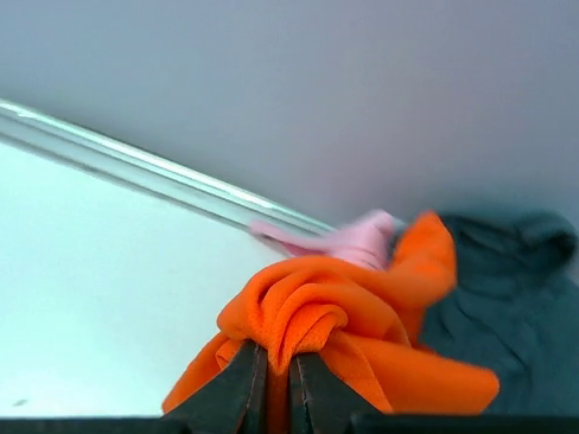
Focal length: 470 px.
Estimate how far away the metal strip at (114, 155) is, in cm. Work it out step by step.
Actual size ~ 5.3 cm
Endpoints: (107, 178), (120, 141)
Size in pixels = sqrt((120 - 107)**2 + (178 - 141)**2) = 39 px
Distance = focal length * actual size / size in pixels = 470 * 5.3 / 39 = 63.9 cm
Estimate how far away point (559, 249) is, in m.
0.500
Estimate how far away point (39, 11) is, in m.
0.457
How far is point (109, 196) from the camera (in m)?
0.622
